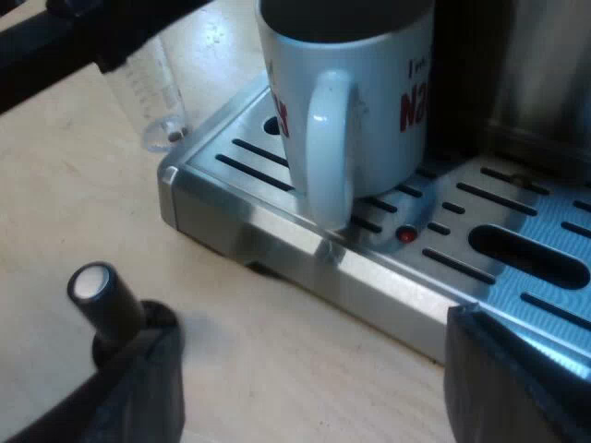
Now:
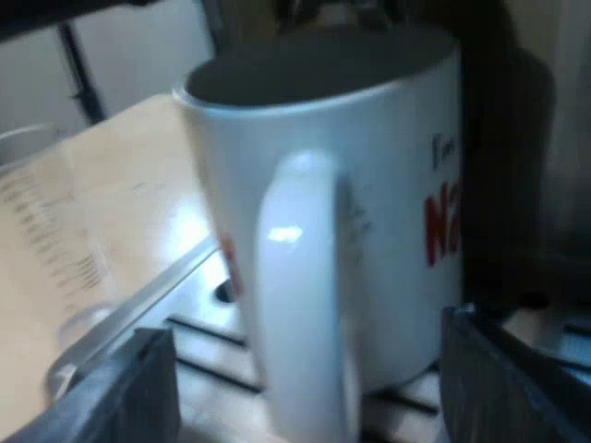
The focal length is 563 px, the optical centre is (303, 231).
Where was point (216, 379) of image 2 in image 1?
[267, 184]
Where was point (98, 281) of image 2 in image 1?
[172, 104]
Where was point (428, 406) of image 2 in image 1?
[391, 209]
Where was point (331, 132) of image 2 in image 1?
[349, 59]
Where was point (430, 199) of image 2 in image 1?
[405, 94]
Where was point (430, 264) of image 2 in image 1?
[402, 130]
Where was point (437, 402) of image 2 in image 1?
[396, 206]
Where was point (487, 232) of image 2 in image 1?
[452, 98]
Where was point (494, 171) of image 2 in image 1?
[461, 59]
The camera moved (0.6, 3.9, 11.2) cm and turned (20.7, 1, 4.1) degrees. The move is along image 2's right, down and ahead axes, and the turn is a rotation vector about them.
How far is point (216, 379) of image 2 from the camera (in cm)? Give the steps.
In image 1: (267, 184)
Lens distortion: small
Without the rotation = (267, 184) rotated by (-20.7, -1, -4.1) degrees = (260, 395)
Parallax in x = 260 - 216 = 44 px
Pixels from centre = 260 - 303 = -43 px
Depth = (focal length * move right - pixels from centre * move ahead) / parallax = (563 * 0.6 - (-43) * 11.2) / 44 = (337.8 - (-481.6)) / 44 = 819.4 / 44 = 18.6 cm
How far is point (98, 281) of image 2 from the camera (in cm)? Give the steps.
In image 1: (172, 104)
Lens distortion: small
Without the rotation = (172, 104) rotated by (-20.7, -1, -4.1) degrees = (162, 320)
Parallax in x = 162 - 98 = 64 px
Pixels from centre = 162 - 303 = -141 px
Depth = (focal length * move right - pixels from centre * move ahead) / parallax = (563 * 0.6 - (-141) * 11.2) / 64 = (337.8 - (-1579.2)) / 64 = 1917 / 64 = 30.0 cm
